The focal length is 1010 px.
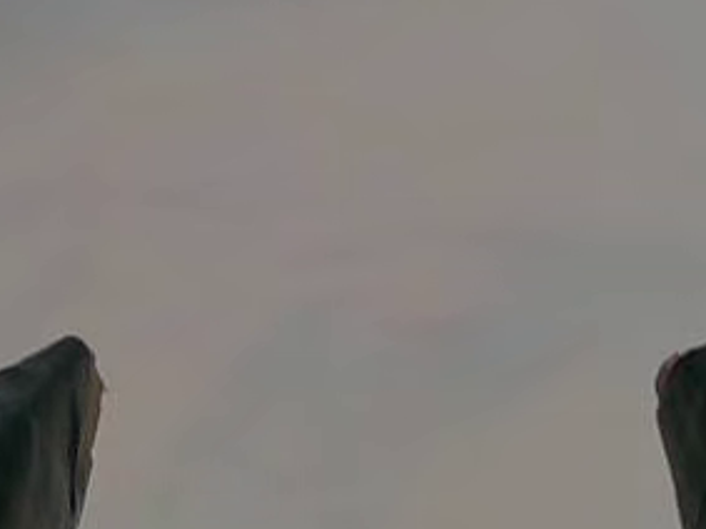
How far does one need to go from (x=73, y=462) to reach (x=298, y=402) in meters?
0.230

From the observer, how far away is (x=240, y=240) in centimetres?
41.3

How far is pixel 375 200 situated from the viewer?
0.439 m

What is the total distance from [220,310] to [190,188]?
0.335 feet

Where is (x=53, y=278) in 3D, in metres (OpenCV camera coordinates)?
(-0.119, 0.005, 0.392)

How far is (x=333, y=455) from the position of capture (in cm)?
30.3

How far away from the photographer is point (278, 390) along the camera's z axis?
1.082 ft

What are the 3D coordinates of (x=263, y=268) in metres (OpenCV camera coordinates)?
(-0.036, 0.002, 0.395)

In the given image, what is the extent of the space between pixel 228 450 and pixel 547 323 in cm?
12.4

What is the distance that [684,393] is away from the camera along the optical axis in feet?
0.337

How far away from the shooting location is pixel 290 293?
37.9 cm

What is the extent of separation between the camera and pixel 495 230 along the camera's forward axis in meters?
0.415

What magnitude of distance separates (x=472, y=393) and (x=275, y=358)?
0.222 ft

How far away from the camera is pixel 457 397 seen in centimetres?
32.6

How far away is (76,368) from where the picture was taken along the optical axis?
0.100m

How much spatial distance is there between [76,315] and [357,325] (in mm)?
105

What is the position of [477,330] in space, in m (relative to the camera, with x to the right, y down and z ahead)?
(0.042, 0.023, 0.356)
